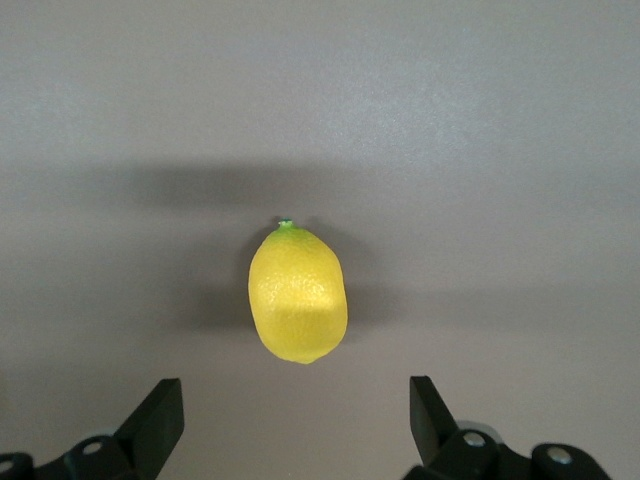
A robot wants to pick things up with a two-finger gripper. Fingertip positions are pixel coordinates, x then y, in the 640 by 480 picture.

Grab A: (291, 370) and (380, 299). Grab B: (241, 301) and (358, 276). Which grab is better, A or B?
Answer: B

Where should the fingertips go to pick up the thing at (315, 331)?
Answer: [[238, 299], [360, 278]]

